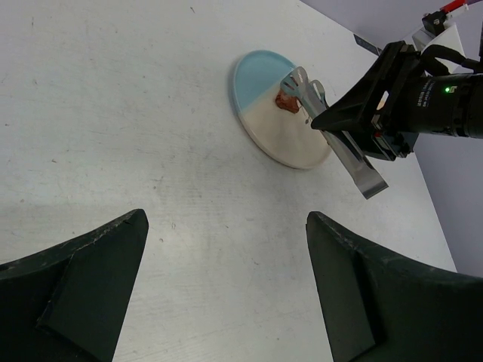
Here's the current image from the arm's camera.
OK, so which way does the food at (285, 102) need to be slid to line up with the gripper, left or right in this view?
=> left
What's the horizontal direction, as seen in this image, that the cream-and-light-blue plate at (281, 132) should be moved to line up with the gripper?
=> left
